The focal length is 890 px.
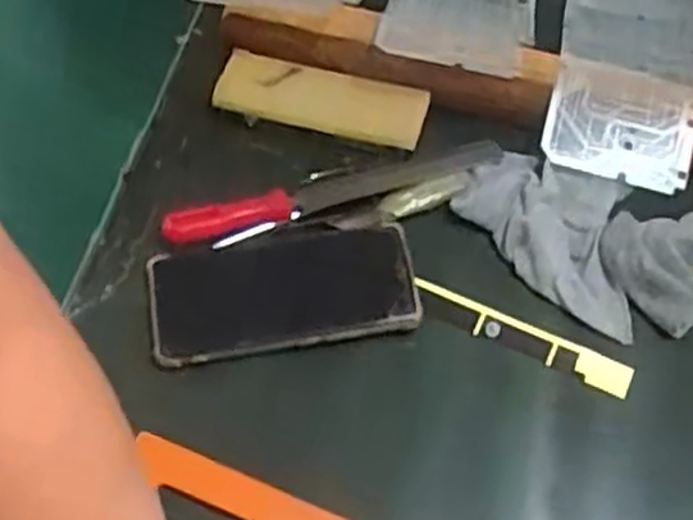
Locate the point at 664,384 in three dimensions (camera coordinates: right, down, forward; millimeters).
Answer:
(197, 77, 539)

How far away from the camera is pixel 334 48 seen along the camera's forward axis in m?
0.64

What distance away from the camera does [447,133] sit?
635 millimetres

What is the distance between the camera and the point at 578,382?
1.774 feet

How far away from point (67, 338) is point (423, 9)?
1.507 ft

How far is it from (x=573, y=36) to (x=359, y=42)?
165 mm

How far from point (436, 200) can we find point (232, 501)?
238 mm

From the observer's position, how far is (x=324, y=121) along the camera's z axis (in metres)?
0.64

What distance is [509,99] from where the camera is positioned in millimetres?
620

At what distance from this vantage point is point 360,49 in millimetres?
632

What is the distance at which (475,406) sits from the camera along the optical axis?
0.53m

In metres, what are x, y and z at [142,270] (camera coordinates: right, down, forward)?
(-0.128, 0.008, 0.575)

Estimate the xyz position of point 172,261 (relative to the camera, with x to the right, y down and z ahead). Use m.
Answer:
(-0.110, 0.002, 0.574)

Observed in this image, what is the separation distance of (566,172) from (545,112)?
4.6cm

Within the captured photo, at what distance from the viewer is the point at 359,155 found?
24.58 inches

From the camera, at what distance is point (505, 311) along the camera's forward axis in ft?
1.85

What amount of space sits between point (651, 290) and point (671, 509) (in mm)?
138
